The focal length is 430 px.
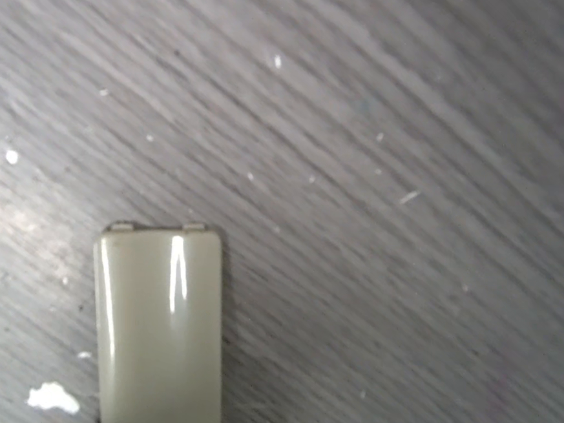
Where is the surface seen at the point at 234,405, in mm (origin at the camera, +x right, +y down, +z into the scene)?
(-11, 39, 94)

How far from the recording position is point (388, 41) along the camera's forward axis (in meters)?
0.078

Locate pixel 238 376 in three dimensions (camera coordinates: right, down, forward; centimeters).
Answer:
(-1.0, 3.2, 9.2)

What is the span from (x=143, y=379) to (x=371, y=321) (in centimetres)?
4.6

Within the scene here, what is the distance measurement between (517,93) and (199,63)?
0.055m

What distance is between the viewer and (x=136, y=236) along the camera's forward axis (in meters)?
0.075

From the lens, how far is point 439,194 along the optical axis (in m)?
0.088

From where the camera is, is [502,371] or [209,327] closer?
[209,327]

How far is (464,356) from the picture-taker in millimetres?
99

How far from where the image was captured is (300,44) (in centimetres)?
7.5

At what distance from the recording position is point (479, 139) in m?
0.086

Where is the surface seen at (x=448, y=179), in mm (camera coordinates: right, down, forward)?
(29, -6, 87)

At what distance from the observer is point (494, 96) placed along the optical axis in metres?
0.084

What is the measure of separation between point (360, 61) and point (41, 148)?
0.058m

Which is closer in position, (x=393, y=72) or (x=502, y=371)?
(x=393, y=72)

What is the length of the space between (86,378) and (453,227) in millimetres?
78

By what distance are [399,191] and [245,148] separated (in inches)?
1.16

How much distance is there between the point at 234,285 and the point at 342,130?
1.34 inches

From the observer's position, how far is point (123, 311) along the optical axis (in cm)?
7.6

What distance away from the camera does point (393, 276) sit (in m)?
0.091
